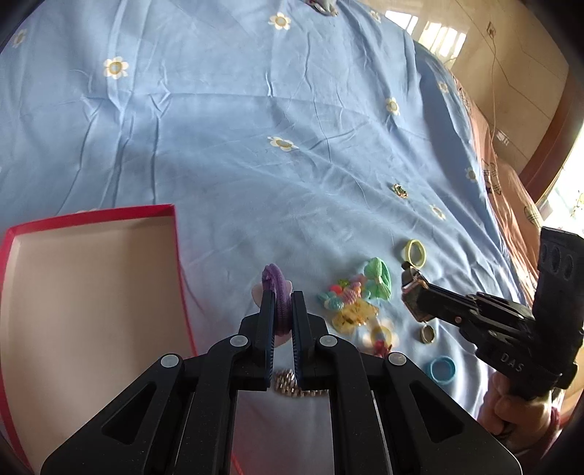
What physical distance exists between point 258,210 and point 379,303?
17.0cm

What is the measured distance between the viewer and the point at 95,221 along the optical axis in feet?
0.522

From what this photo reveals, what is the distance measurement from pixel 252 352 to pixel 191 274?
134mm

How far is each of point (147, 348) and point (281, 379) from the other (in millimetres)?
106

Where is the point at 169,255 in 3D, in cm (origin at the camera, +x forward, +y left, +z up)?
(18.2, 9.9, -1.3)

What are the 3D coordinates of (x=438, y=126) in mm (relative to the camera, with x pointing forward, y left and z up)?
(487, -468, 340)

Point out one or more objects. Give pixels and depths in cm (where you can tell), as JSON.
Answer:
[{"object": "small metal ring", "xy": [427, 333]}, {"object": "gold-toned chain", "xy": [292, 383]}, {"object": "blue band", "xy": [442, 369]}, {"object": "red box", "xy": [109, 214], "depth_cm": 16.3}, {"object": "wrinkled blue bedsheet", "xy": [255, 127], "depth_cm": 34.7}, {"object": "purple hair tie", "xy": [277, 289]}]

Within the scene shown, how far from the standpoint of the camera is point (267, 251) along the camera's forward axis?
226mm

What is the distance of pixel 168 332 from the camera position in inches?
5.80

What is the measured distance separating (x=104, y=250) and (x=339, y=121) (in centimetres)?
44.5

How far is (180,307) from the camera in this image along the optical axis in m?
0.161

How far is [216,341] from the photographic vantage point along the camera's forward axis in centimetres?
15.8

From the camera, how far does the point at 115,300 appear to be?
0.474 feet

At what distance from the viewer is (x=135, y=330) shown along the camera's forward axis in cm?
13.8

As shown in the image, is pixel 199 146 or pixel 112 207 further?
pixel 199 146

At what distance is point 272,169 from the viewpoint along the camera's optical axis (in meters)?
0.292

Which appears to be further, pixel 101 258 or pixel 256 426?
pixel 101 258

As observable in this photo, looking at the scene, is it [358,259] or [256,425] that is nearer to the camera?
[256,425]
